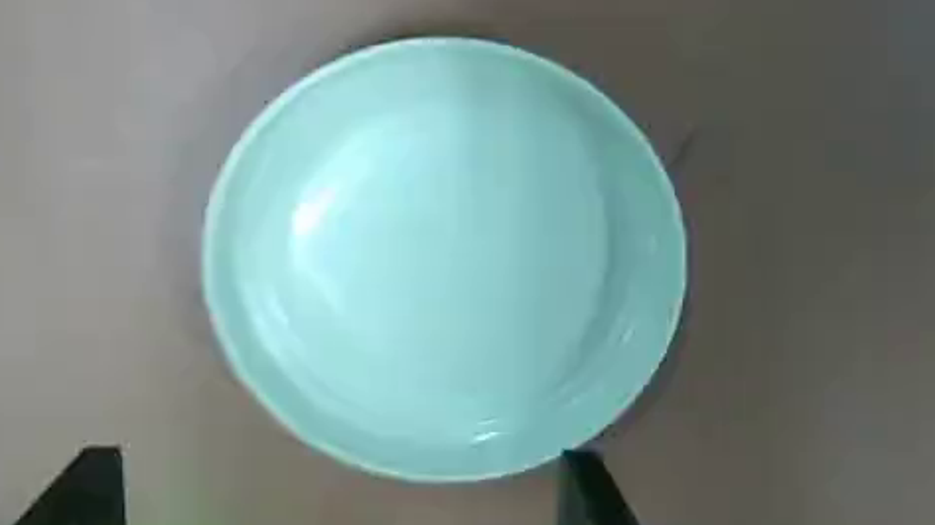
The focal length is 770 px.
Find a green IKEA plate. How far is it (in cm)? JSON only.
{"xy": [446, 231], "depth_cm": 32.8}
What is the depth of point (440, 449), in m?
0.347
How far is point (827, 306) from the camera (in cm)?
33.1
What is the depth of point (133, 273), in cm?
35.1
